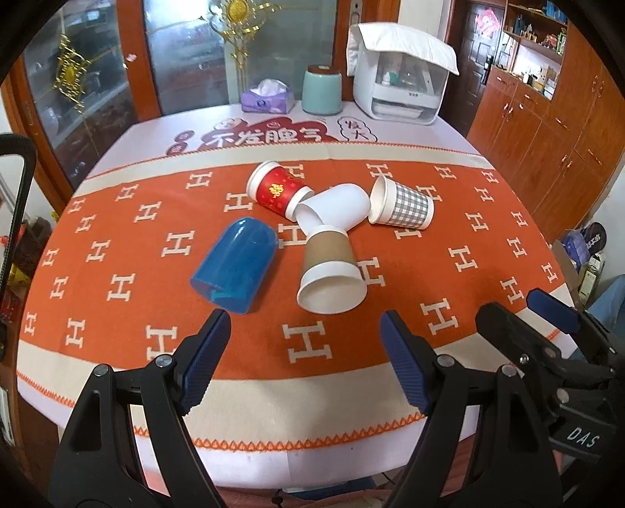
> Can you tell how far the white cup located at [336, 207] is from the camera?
~304 mm
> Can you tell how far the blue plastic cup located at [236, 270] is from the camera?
~243 mm
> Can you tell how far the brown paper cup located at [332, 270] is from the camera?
~231 mm
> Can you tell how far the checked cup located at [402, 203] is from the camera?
~312 mm
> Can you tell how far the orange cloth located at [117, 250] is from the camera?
~309 mm
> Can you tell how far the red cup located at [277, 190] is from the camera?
~320 mm
